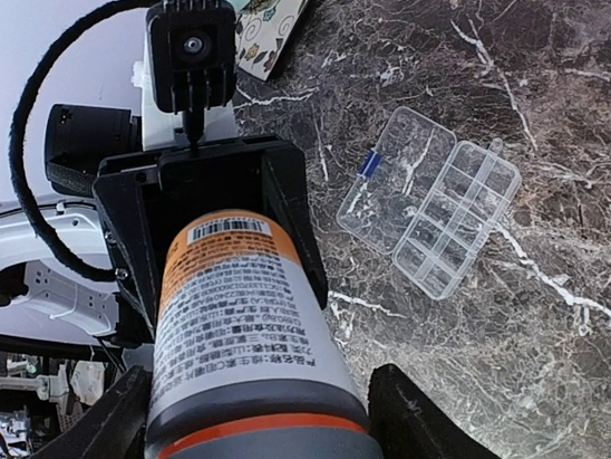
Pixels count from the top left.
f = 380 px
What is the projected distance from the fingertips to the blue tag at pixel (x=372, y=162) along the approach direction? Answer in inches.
12.1

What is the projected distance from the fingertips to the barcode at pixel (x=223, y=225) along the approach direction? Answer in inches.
1.9

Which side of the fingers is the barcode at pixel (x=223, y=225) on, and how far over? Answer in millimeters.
left by 13

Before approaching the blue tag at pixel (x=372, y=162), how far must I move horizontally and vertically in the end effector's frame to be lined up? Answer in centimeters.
right by 11.7; down by 5.4

